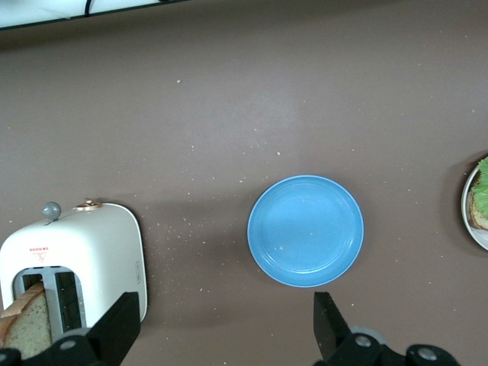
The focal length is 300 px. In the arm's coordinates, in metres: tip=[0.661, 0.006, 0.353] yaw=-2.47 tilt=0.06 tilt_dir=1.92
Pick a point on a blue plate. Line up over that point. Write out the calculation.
Blue plate: at (306, 226)
Spot straight below the gripper: (244, 192)
Offset right in the picture ≈ 0.107 m
Offset up in the picture ≈ -0.062 m
Picture right, in the arm's axes = (cos(yaw), sin(yaw)) = (cos(-2.47), sin(-2.47)) = (-0.783, -0.622)
Picture up, in the arm's axes = (-sin(yaw), cos(yaw)) = (0.622, -0.783)
Move = offset right * picture right + offset up * picture up = 0.107 * (-0.783, -0.622) + (-0.062) * (0.622, -0.783) = (-0.122, -0.018) m
New position = tip + move = (0.661, 0.006) + (-0.122, -0.018) = (0.539, -0.012) m
Distance to move = sqrt((-0.122)^2 + (-0.018)^2) = 0.123 m
Lined up before the move (within 0.02 m)? 0.123 >= 0.02, so no
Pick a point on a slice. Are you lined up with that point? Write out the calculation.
Slice: at (24, 320)
Spot straight below the gripper: (244, 192)
Offset right in the picture ≈ -0.256 m
Offset up in the picture ≈ -0.115 m
Picture right, in the arm's axes = (cos(yaw), sin(yaw)) = (cos(-2.47), sin(-2.47)) = (-0.783, -0.622)
Picture up, in the arm's axes = (-sin(yaw), cos(yaw)) = (0.622, -0.783)
Move = offset right * picture right + offset up * picture up = -0.256 * (-0.783, -0.622) + (-0.115) * (0.622, -0.783) = (0.129, 0.249) m
New position = tip + move = (0.661, 0.006) + (0.129, 0.249) = (0.790, 0.255) m
Distance to move = sqrt(0.129^2 + 0.249^2) = 0.280 m
Lined up (within 0.02 m)? 0.280 >= 0.02, so no
